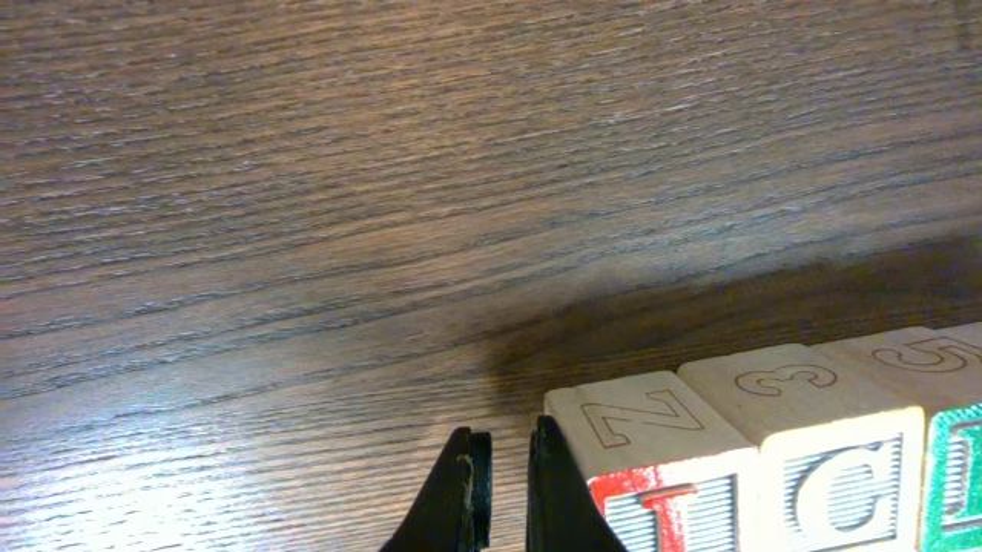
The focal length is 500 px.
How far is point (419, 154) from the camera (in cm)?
9.5
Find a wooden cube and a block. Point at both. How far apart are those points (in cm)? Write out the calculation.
Wooden cube: at (922, 361), depth ≈ 9.6 cm
Block: at (666, 460), depth ≈ 7.8 cm
Gap across the image ≈ 5.8 cm
Depth gap = 9.6 − 7.8 = 1.8 cm
Distance = √(gap across the image² + depth gap²) = √(5.8² + 1.8²) = 6.1 cm
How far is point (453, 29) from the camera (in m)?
0.09
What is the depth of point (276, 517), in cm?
10.9
